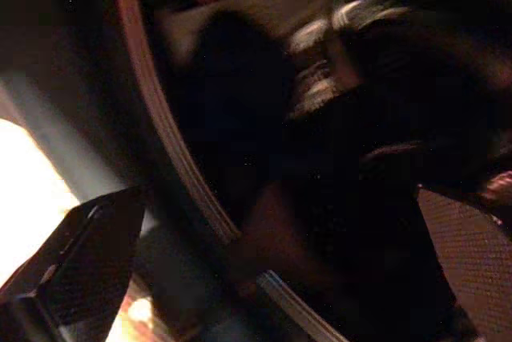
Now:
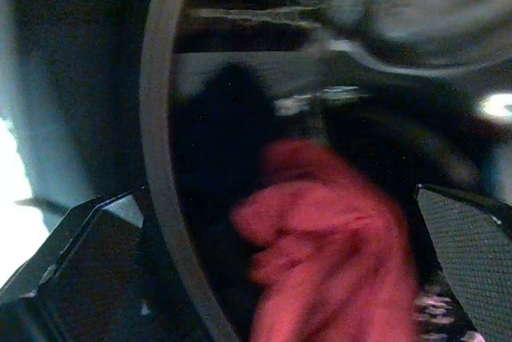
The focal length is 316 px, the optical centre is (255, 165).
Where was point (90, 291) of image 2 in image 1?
on the gripper
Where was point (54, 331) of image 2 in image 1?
on the gripper
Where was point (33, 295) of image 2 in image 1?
on the gripper
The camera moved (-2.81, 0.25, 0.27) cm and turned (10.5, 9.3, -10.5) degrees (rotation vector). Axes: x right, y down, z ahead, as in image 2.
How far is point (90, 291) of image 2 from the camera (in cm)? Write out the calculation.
In image 1: it moves with the camera, so can't triangulate
Depth ≈ 7.2 cm
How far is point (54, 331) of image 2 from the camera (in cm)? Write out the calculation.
In image 1: it moves with the camera, so can't triangulate
Depth ≈ 6.0 cm
